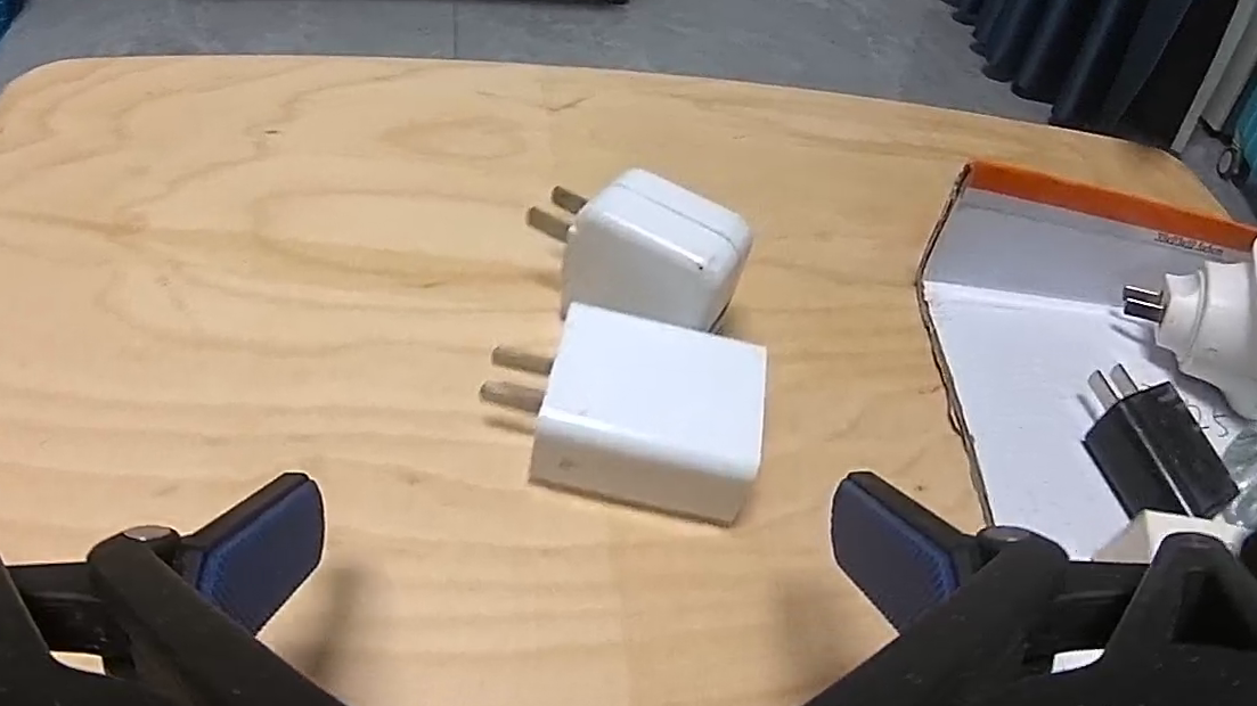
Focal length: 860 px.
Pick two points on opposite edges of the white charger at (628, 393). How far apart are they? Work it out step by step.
True size ~ 4.4 cm
Edges: (604, 496), (646, 320)
Size in pixels = sqrt((646 - 604)**2 + (496 - 320)**2) = 181 px
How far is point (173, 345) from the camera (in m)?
0.216
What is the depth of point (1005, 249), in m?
0.266
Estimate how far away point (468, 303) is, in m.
0.244
